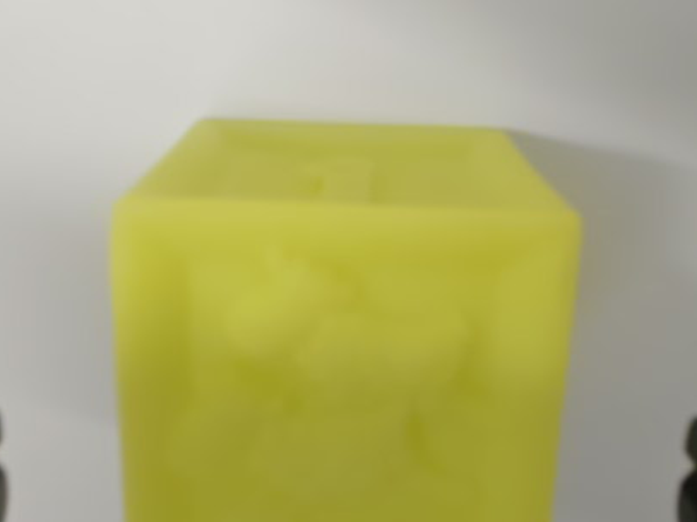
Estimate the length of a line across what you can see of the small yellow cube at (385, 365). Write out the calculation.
Actual size ≈ 5.2 cm
Edge pixels: (118, 361), (565, 368)
Size in pixels = sqrt((565 - 118)^2 + (368 - 361)^2) = 447 px
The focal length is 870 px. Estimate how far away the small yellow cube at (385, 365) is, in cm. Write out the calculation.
Distance from the camera = focal length * actual size / size in pixels = 870 * 5.2 / 447 = 10.1 cm
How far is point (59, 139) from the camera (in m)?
0.15
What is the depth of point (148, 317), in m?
0.10
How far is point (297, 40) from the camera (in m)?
0.15
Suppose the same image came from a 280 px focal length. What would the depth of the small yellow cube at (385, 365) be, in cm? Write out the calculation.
Distance from the camera = focal length * actual size / size in pixels = 280 * 5.2 / 447 = 3.3 cm
